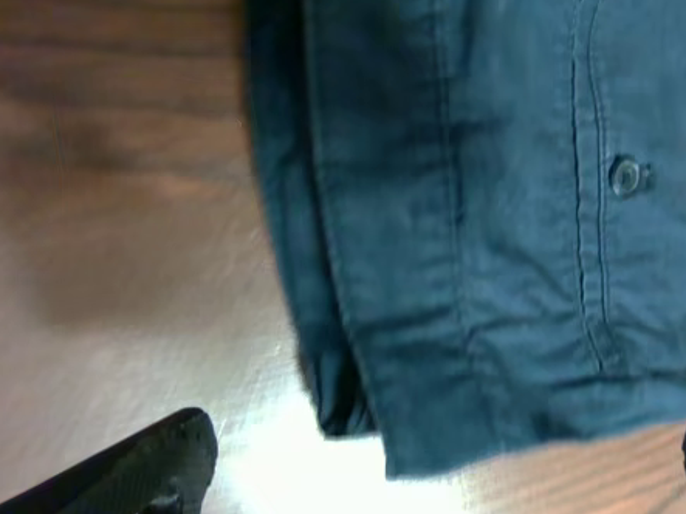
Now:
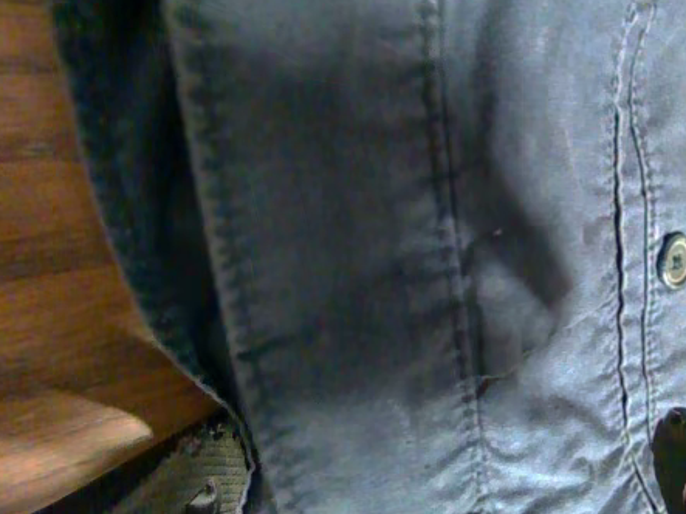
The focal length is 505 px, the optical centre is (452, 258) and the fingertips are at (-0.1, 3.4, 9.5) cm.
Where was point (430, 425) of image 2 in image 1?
[424, 233]
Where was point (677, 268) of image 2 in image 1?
[626, 182]
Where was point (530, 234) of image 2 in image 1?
[496, 127]
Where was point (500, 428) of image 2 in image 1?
[472, 249]
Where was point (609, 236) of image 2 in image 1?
[566, 147]
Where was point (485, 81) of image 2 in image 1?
[468, 26]
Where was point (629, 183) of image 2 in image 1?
[584, 112]
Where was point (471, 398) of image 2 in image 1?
[452, 223]
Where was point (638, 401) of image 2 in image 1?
[594, 281]
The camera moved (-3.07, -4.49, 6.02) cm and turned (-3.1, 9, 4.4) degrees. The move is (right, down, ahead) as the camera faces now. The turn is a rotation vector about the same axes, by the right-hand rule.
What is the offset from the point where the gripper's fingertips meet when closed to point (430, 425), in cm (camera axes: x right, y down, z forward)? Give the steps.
In image 1: (424, 233)
Lens distortion: small
Without the rotation = (424, 233) rotated by (3.1, -9, -4.4) degrees = (340, 210)
Shift in y = 210 - 425 = -215 px
Pixels from centre = 210 - 258 = -48 px
Depth = (focal length * move down - pixels from centre * move ahead) / shift = (505 * (-4.49) - (-48) * 6.02) / (-215) = (-2267.45 - (-288.96)) / (-215) = -1978.49 / (-215) = 9.2 cm
Right of the camera = (x - centre x) * depth / focal length = (430 - 452) * 9.2 / 505 = -0.4 cm
Down from the camera = (y - centre y) * depth / focal length = (425 - 258) * 9.2 / 505 = 3.0 cm
Offset = (right, down, depth) - fingertips = (-0.4, 3.0, 9.2) - (-0.1, 3.4, 9.5) = (-0.3, -0.4, -0.3) cm
Between the fingers? yes
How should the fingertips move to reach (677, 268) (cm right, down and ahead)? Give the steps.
In image 1: (626, 182)
Lens distortion: small
Without the rotation = (626, 182) rotated by (3.1, -9, -4.4) degrees = (535, 148)
Shift in x = 535 - 677 = -142 px
Pixels from centre = 535 - 452 = 83 px
Depth = (focal length * move right - pixels from centre * move ahead) / shift = (505 * (-3.07) - 83 * 6.02) / (-142) = (-1550.35 - 499.66) / (-142) = -2050.01 / (-142) = 14.4 cm
Right of the camera = (x - centre x) * depth / focal length = (677 - 452) * 14.4 / 505 = 6.4 cm
Down from the camera = (y - centre y) * depth / focal length = (268 - 258) * 14.4 / 505 = 0.3 cm
Offset = (right, down, depth) - fingertips = (6.4, 0.3, 14.4) - (-0.1, 3.4, 9.5) = (6.5, -3.1, 4.9) cm
Between the fingers? no
